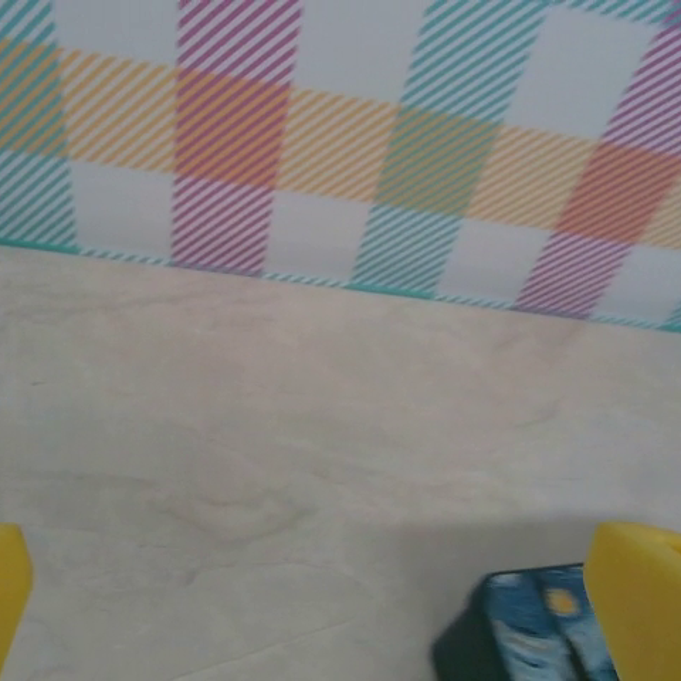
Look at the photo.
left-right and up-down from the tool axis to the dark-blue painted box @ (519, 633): Right by 93 mm, then down by 143 mm.
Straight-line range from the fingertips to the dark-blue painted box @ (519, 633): 193 mm.
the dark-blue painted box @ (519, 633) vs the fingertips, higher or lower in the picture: Lower.
